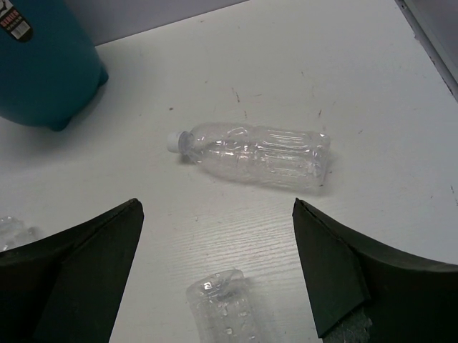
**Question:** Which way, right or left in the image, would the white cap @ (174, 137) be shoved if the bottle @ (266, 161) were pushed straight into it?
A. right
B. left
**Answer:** B.

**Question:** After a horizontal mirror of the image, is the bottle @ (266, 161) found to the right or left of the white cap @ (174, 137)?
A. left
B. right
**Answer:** A.

